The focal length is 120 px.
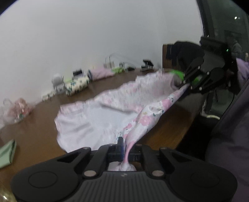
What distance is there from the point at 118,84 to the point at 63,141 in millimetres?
394

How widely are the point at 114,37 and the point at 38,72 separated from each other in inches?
27.03

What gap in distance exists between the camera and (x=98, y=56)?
0.831 metres

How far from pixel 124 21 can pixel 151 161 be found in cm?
119.5

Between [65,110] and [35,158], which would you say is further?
[65,110]

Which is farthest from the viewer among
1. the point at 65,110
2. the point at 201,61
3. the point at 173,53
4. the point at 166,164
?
the point at 173,53

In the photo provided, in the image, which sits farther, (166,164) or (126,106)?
(126,106)

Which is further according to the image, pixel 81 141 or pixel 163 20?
pixel 163 20

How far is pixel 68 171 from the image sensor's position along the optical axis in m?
0.057

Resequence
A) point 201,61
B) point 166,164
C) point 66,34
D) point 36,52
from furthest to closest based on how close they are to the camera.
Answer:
point 66,34
point 36,52
point 201,61
point 166,164

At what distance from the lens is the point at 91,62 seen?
31.97 inches

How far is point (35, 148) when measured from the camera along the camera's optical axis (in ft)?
0.803

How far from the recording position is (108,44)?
0.846m

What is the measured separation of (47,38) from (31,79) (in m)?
0.297

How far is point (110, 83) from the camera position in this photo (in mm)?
617

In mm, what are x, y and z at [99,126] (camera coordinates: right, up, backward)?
(-63, -35, -267)

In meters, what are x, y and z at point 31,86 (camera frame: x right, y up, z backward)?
(-0.635, 0.169, -0.563)

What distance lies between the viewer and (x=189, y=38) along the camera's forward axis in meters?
0.969

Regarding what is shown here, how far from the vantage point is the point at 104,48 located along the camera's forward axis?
2.743ft

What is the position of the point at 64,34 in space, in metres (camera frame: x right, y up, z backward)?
(-0.437, 0.546, -0.592)

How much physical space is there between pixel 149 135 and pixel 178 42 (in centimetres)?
106.1

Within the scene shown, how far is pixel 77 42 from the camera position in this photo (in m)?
0.681

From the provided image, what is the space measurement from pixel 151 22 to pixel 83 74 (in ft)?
3.493
